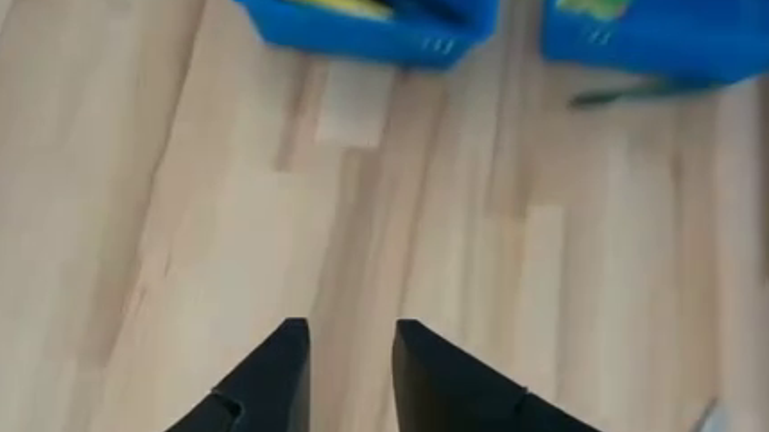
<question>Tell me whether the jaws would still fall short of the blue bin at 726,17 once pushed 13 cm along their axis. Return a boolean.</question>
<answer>True</answer>
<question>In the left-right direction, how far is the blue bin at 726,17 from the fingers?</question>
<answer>Right by 273 mm.</answer>
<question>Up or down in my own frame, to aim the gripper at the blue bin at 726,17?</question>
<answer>Up.</answer>
